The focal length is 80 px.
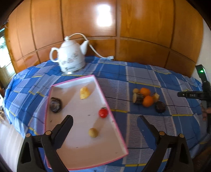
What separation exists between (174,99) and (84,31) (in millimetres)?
638

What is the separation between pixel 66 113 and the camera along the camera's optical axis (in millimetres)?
229

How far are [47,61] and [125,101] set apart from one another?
2.480 ft

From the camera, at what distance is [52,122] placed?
201 millimetres

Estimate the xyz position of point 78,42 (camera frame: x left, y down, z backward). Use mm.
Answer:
(181, -346, -469)

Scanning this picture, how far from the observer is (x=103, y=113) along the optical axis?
208mm

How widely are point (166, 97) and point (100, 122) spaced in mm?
293

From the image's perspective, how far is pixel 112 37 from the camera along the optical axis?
0.429 metres

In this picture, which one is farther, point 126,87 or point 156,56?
point 156,56

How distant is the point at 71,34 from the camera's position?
0.424 metres

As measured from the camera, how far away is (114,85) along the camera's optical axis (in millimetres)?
330

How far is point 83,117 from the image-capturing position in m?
0.222

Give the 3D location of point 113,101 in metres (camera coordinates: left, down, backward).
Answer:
(-0.030, 0.030, -0.268)

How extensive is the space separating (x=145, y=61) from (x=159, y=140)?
562mm

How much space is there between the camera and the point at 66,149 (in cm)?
15.1

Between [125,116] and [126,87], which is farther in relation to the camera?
[126,87]

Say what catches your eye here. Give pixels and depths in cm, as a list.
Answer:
- red tomato (103, 113): 20.8 cm
- white kettle (71, 58): 34.8 cm
- pink-rimmed white tray (104, 101): 23.4 cm
- dark wrinkled fruit (55, 106): 21.9 cm
- small tan ball (93, 132): 17.1 cm

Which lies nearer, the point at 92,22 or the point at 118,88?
the point at 118,88
